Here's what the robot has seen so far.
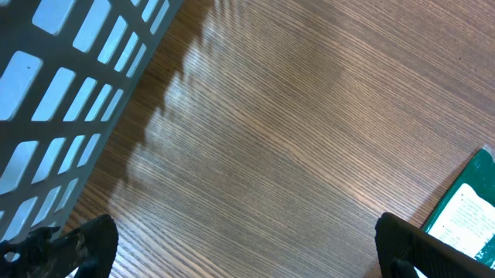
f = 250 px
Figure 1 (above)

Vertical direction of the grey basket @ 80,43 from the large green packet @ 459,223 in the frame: up
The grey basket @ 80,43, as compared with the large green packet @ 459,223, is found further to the left in the image.
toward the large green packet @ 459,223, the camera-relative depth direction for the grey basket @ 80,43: farther
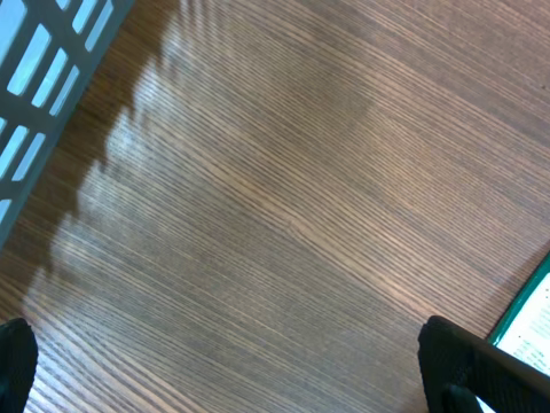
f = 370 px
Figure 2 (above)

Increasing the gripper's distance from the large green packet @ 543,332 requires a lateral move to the left.
